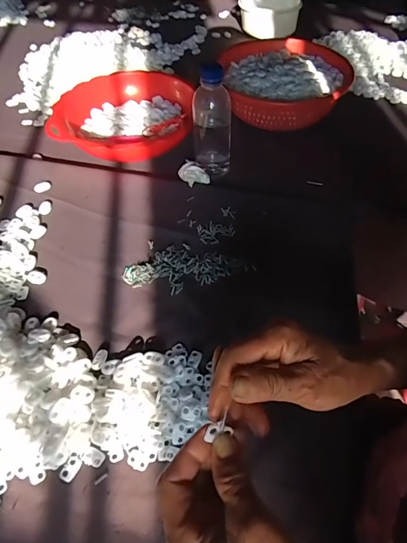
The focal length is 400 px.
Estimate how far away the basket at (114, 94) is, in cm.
70.2
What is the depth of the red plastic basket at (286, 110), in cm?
76.8
